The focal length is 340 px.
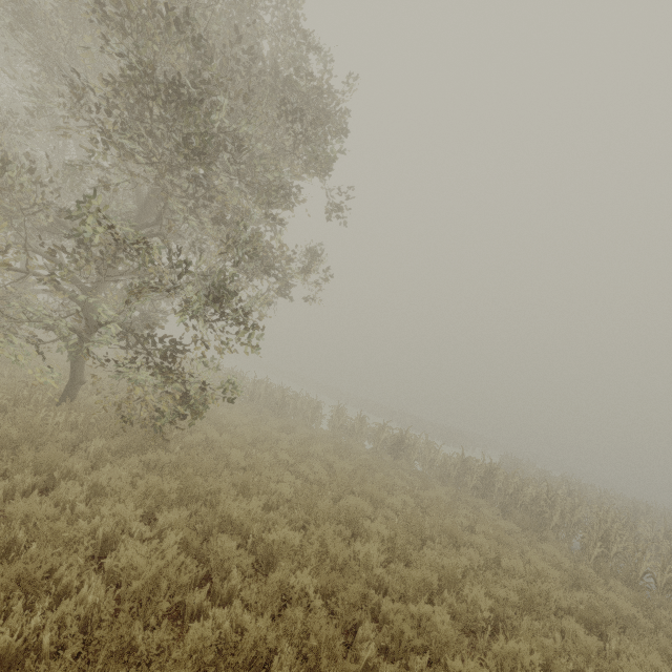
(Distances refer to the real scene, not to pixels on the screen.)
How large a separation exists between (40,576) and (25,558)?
0.63 meters

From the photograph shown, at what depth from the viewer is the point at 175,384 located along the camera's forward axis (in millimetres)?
7457

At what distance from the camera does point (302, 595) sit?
451 cm

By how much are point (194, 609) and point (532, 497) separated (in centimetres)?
1291

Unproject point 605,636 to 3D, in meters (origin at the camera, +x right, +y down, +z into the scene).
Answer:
(5.14, 5.75, 6.42)

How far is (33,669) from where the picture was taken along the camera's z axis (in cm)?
265

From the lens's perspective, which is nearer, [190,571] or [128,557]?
[128,557]

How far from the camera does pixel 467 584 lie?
6.11 m

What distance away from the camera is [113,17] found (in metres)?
5.11

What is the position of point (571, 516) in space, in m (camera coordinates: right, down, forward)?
(8.88, 6.78, 12.66)

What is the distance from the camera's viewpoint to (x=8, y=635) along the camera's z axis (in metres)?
2.92

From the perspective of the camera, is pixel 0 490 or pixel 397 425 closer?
pixel 0 490

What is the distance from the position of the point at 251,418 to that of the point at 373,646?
11141mm

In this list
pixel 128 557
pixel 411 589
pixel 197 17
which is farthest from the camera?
pixel 197 17

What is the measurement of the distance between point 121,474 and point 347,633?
14.9 ft

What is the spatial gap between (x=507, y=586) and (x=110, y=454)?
8.28 m

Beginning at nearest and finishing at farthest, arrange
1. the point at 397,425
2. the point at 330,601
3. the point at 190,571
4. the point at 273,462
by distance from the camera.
the point at 190,571
the point at 330,601
the point at 273,462
the point at 397,425

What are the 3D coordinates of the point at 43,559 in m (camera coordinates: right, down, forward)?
(-2.97, 2.27, 3.41)

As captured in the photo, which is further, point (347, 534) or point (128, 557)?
point (347, 534)

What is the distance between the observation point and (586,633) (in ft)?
19.2

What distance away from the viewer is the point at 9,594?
10.9 ft

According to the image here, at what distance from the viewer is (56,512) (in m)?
4.58
